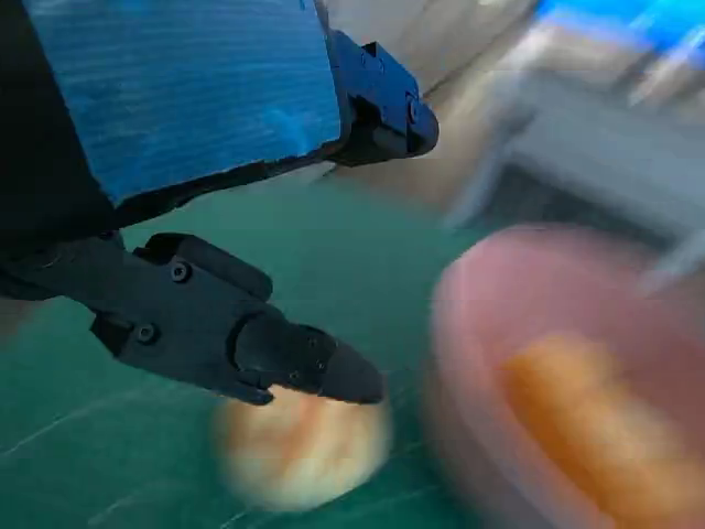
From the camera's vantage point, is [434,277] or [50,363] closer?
[50,363]

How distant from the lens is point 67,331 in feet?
0.821

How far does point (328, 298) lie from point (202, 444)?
0.145m

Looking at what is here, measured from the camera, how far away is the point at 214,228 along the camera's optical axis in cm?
35.8

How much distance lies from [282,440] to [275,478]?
0.69 inches

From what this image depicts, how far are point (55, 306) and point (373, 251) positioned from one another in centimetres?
25.1

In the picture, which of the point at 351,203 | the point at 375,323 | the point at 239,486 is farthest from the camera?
the point at 351,203

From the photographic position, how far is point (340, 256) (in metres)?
0.384

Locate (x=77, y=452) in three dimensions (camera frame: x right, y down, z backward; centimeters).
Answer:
(-13.2, 8.9, -20.6)

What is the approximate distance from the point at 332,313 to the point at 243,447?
0.131m

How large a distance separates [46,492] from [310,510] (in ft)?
0.394

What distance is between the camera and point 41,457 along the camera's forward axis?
201mm

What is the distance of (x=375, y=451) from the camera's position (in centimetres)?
23.8

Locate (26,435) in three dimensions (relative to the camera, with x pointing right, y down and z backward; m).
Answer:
(-0.155, 0.081, -0.205)

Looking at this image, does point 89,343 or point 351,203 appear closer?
point 89,343

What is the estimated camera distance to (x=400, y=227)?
453 millimetres

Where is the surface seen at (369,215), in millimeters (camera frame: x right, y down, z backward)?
(19, -54, -451)

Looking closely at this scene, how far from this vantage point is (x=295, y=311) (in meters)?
0.317

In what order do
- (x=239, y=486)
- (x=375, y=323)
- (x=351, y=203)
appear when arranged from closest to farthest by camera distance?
(x=239, y=486), (x=375, y=323), (x=351, y=203)

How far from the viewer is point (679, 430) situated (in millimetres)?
255

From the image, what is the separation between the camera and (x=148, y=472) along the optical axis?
209 millimetres

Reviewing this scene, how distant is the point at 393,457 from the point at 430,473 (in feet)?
0.076

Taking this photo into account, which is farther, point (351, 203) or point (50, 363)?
point (351, 203)
